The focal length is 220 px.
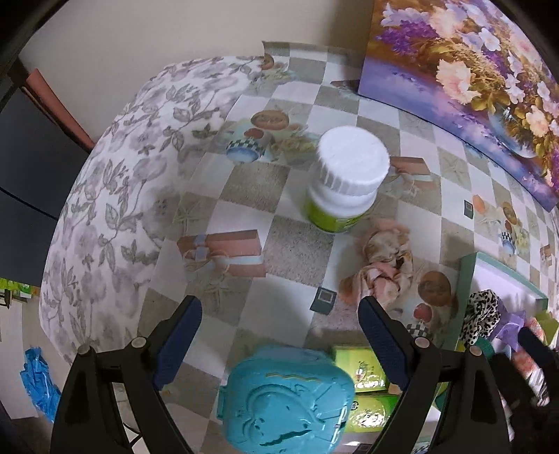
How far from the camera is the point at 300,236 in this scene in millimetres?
216

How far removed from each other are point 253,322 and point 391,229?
160 millimetres

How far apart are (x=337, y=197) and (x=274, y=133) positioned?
0.532 feet

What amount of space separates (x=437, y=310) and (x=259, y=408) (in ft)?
0.685

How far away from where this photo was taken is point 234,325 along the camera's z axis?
19.7 cm

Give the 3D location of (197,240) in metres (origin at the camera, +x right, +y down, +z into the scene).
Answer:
(-0.088, 0.001, 0.222)

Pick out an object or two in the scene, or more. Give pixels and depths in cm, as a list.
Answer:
- pink crumpled cloth [381,269]: 17.6 cm

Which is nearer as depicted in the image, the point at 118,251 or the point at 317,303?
the point at 317,303

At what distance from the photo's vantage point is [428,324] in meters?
0.180

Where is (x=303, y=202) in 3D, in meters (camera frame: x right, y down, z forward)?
(0.026, -0.041, 0.226)

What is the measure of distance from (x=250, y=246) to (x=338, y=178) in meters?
0.122

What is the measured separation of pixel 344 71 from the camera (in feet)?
0.894

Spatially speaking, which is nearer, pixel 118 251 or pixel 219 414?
pixel 219 414

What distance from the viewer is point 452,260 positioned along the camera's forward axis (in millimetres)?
195

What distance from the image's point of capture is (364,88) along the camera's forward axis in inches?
9.95

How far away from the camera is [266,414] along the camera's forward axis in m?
0.097

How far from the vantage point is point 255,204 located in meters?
0.229

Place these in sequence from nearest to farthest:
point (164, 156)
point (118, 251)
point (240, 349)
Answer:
point (240, 349)
point (118, 251)
point (164, 156)
